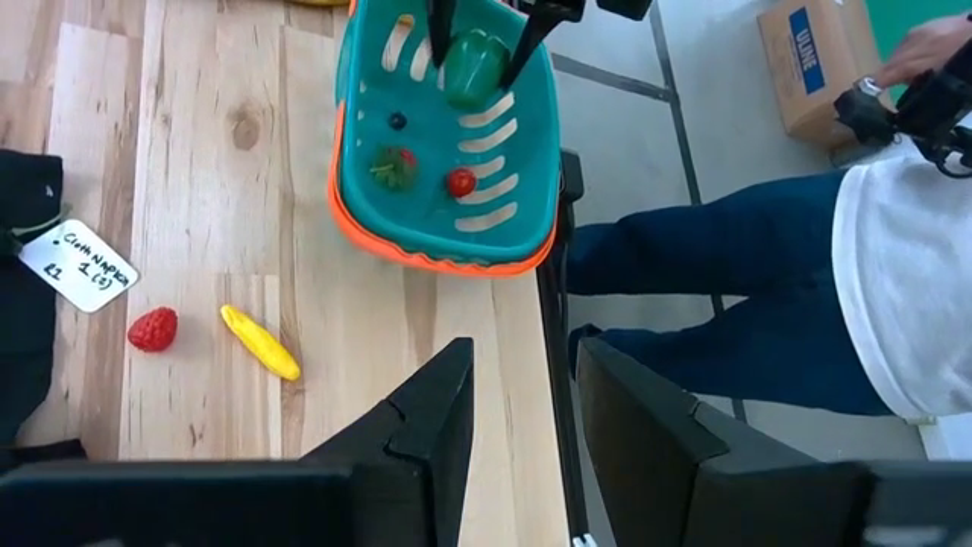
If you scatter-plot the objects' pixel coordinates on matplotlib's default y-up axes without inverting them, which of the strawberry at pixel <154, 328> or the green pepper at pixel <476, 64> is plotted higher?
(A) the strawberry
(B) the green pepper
A
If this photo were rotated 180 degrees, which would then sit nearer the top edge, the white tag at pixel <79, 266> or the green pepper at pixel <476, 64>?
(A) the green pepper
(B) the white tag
B
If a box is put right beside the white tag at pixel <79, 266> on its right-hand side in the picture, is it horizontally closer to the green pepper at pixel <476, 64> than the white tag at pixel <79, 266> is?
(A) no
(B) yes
B
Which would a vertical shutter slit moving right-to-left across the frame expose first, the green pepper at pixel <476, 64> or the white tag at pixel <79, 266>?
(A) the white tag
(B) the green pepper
B
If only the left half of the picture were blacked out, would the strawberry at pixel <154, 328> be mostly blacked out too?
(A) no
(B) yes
B
